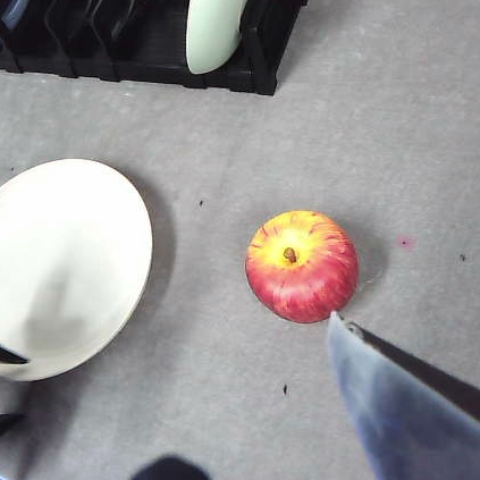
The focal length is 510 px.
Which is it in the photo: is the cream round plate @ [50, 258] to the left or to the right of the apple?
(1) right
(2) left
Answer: 2
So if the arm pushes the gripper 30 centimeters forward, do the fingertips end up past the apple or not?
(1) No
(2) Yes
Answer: 2
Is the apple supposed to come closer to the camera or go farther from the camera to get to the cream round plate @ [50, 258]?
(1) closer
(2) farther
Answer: 2
